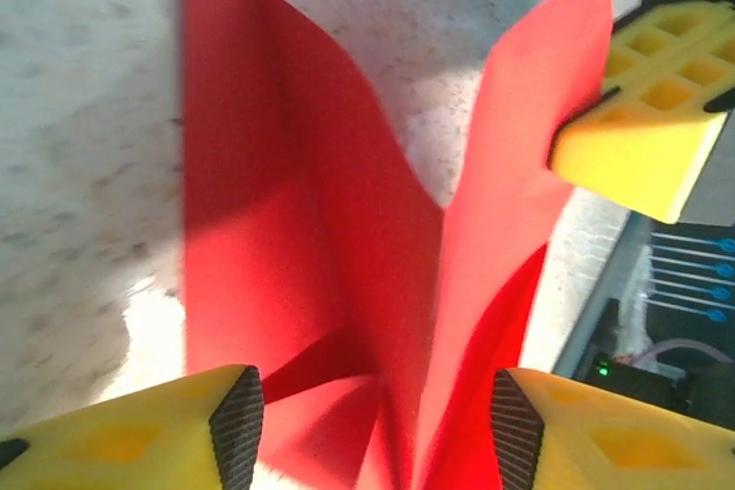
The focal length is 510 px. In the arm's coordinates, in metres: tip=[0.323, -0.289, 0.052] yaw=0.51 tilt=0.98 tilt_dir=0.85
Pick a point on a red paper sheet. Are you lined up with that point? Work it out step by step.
Red paper sheet: at (284, 124)
Where the gripper would land if lowered straight down: (236, 335)
Gap right in the picture ≈ 0.014 m
Gap up in the picture ≈ 0.047 m
Picture right, in the arm's axes = (cos(yaw), sin(yaw)) = (cos(0.51), sin(0.51)) = (0.873, 0.488)
Picture up, in the arm's axes = (-sin(yaw), cos(yaw)) = (-0.488, 0.873)
Move = gap right · picture right + gap up · picture up = 0.014 · (0.873, 0.488) + 0.047 · (-0.488, 0.873) = (-0.011, 0.048) m
New position = tip + move = (0.323, -0.289) + (-0.011, 0.048) = (0.312, -0.241) m
Distance to move = √((-0.011)² + 0.048²) = 0.049 m
Lined up (within 0.02 m)? 0.049 ≥ 0.02, so no
